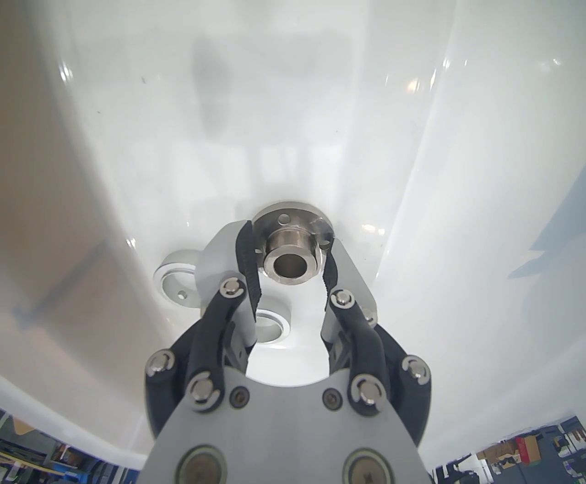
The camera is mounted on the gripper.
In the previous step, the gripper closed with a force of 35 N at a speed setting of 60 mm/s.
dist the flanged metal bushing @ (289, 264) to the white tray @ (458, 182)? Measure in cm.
About 10.2 cm
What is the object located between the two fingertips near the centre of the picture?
It is a shiny metal part with a hollow cylindrical neck and a round flange.
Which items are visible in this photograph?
The photograph shows a two-fingered gripper, a flanged metal part, two pale ring-shaped parts, a glossy white container and a cluttered background.
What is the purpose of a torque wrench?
A torque wrench is used to tighten a fastener to a specified torque.
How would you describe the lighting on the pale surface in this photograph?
Bright, with glossy reflections.
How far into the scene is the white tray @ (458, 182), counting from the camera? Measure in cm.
About 11.5 cm
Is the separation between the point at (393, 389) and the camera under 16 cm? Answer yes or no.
Yes
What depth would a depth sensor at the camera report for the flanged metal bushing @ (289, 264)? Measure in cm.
About 12.3 cm
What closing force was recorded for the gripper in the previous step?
The recorded closing force was 35 N.
